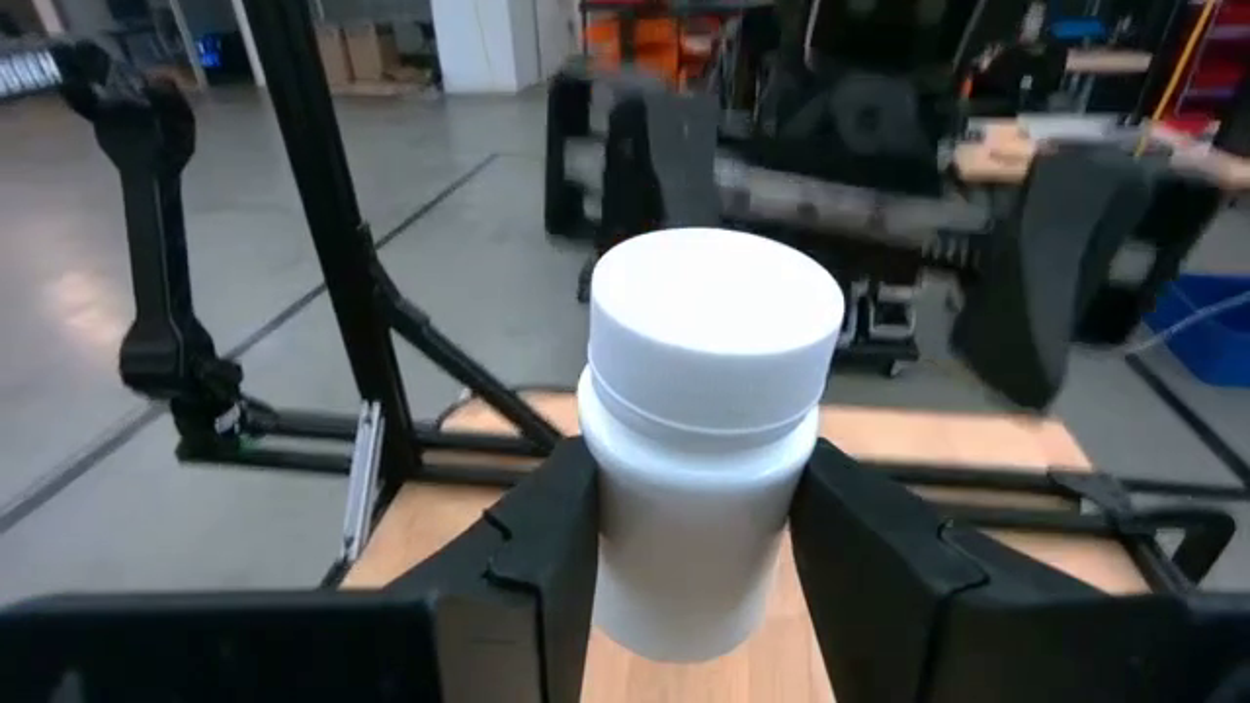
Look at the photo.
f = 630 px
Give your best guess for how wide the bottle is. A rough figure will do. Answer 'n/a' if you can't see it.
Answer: Around 3 centimeters
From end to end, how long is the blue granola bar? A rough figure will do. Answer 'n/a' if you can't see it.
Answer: n/a
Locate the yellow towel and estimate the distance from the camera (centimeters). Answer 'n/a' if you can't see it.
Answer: n/a
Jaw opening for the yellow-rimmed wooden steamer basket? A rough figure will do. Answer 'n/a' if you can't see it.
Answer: n/a
